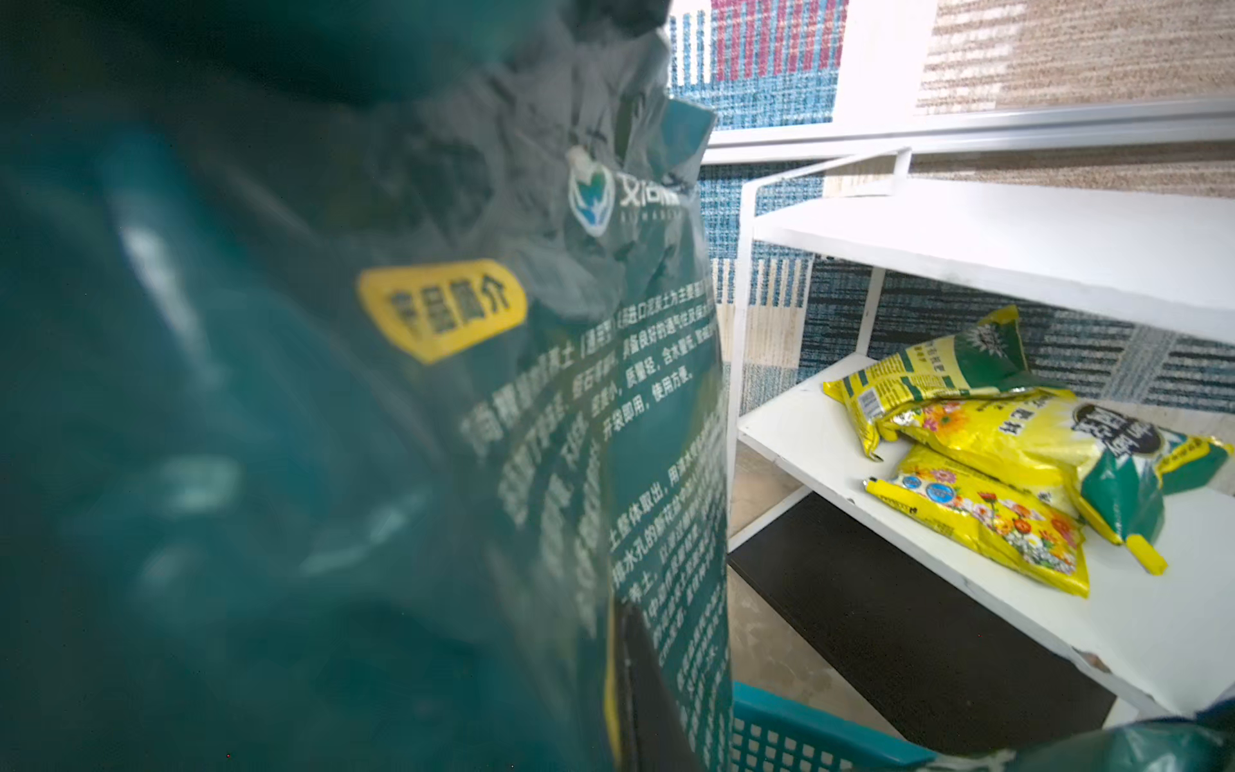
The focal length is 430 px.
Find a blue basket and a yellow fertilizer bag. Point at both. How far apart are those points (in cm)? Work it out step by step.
Blue basket: at (786, 738), depth ≈ 28.0 cm
Yellow fertilizer bag: at (992, 518), depth ≈ 26.7 cm
Offset across the image ≈ 18.3 cm
Depth offset = 28.0 − 26.7 = 1.3 cm
Total distance = √(offset across the image² + depth offset²) = √(18.3² + 1.3²) = 18.3 cm
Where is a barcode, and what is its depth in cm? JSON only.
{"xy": [868, 400], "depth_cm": 36.3}
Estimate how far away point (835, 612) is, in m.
0.43
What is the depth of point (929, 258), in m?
0.23
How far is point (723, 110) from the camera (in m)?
0.51
